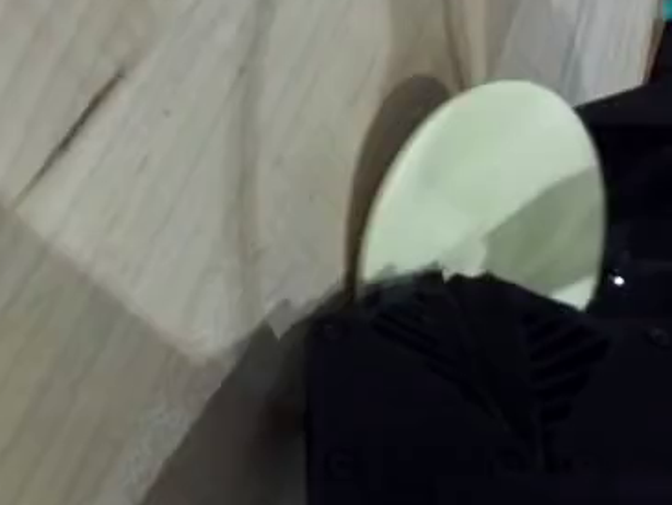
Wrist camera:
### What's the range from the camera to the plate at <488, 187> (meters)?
0.205 m.

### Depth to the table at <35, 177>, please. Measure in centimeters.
10.1 cm.

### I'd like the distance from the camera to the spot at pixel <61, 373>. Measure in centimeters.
10.7 cm.

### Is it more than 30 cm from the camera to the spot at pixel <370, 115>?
No.

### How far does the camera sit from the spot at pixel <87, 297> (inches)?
4.4 in.

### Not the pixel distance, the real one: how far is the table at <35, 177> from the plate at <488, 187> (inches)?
5.5 in.

